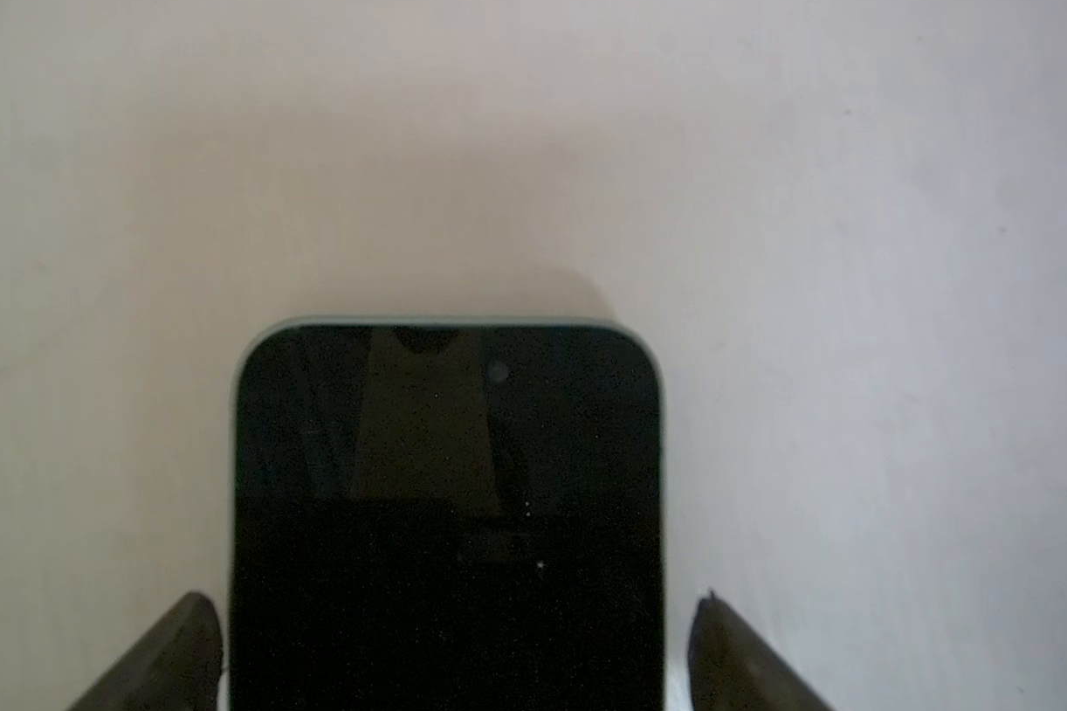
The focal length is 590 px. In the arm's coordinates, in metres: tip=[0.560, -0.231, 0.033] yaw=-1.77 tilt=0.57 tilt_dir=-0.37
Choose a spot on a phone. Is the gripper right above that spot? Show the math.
Phone: pixel (443, 641)
Going straight down, the gripper lands at: (454, 616)
Gap right in the image ≈ -0.001 m
Gap up in the image ≈ -0.004 m
Image right, in the arm's axes = (cos(yaw), sin(yaw)) = (cos(-1.77), sin(-1.77)) = (-0.198, -0.980)
Image up, in the arm's axes = (-sin(yaw), cos(yaw)) = (0.980, -0.198)
Move = gap right × image right + gap up × image up = -0.001 × (-0.198, -0.980) + (-0.004) × (0.980, -0.198) = (-0.004, 0.002) m
Target = tip + move = (0.560, -0.231) + (-0.004, 0.002) = (0.556, -0.229) m
Length of the move = √((-0.004)² + 0.002²) = 0.004 m
Lined up (within 0.02 m)? 0.004 < 0.02, so yes
